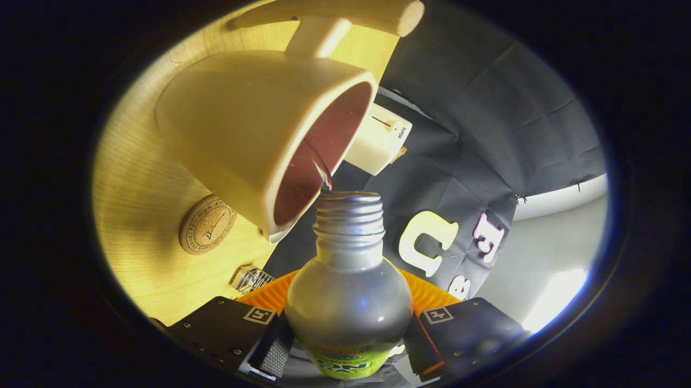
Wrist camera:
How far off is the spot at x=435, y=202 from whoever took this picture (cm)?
77.4 centimetres
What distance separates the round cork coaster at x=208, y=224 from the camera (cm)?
12.6 centimetres
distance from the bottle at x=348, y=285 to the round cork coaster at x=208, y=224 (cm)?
14.5 centimetres
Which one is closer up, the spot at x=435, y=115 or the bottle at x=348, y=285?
The bottle at x=348, y=285
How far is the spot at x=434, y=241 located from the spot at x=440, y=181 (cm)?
34.0 centimetres
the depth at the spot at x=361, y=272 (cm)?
7.5 centimetres
